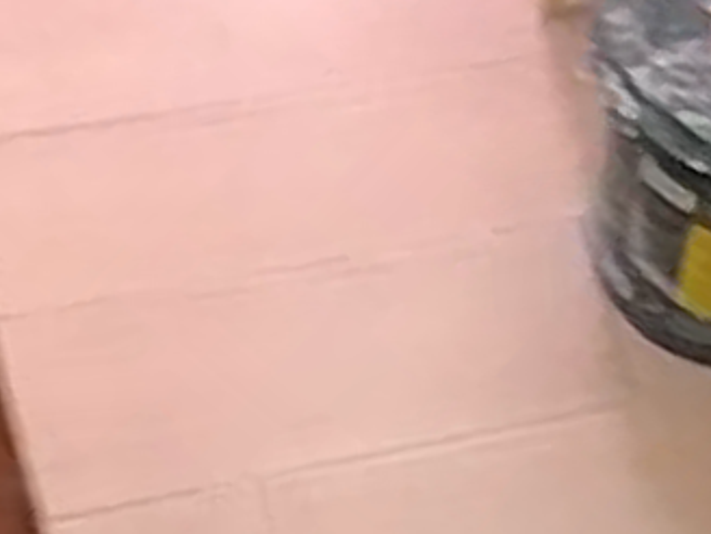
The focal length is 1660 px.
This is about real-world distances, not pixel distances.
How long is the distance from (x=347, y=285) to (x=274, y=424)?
0.480 feet

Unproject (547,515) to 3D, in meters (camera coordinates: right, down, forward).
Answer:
(0.159, 0.206, 1.375)

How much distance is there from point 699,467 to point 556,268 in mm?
224

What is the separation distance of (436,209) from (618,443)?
0.29 m

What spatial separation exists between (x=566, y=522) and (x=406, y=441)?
0.505 feet

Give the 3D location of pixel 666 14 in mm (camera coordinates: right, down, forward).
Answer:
(236, -192, 1241)

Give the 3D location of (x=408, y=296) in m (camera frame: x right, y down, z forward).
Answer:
(0.048, 0.026, 1.488)

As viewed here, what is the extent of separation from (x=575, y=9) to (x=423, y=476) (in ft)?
1.44

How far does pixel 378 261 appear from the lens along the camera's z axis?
151.0 cm

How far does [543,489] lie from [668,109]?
36.8 cm

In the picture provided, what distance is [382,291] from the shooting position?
149.5 centimetres

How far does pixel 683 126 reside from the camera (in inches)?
46.45

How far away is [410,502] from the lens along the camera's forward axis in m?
1.39

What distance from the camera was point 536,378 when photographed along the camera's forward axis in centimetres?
142.8

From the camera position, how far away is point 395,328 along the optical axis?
147.9 centimetres

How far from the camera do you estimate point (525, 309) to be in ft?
4.78

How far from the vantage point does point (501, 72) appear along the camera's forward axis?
161.2 cm

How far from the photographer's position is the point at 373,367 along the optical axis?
4.810 feet
